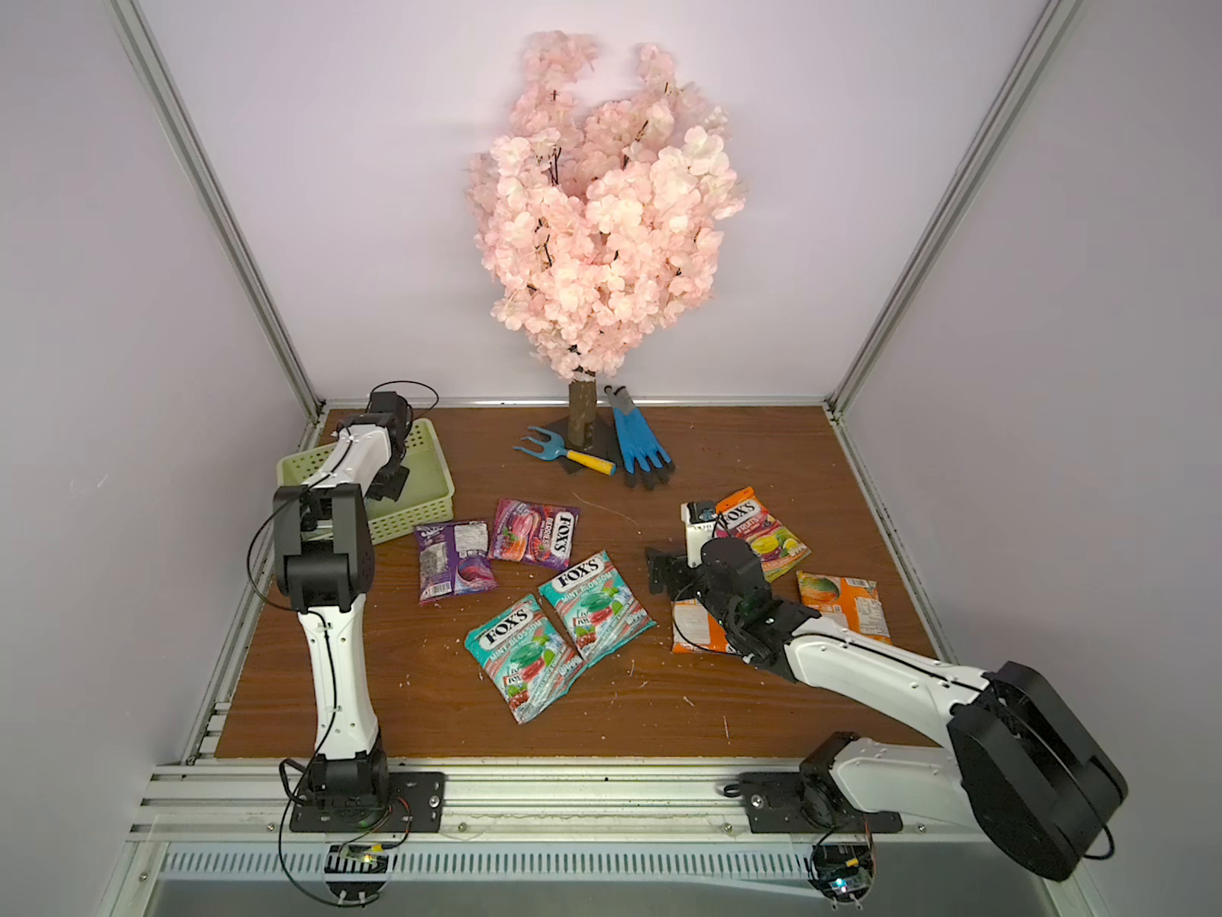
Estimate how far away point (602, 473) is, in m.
1.10
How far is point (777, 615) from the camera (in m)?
0.65
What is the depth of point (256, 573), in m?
1.04
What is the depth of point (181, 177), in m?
0.85
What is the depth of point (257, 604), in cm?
96.2
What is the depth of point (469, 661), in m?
0.87
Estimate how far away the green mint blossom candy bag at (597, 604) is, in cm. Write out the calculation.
Physical span ~ 14.5 cm
Opposite edges: (575, 565), (619, 643)
Apparent span = sqrt((619 - 575)**2 + (643 - 565)**2) = 90 px
Focal length ~ 550 px
Distance = focal length * physical span / apparent span = 550 * 14.5 / 90 = 88.6 cm
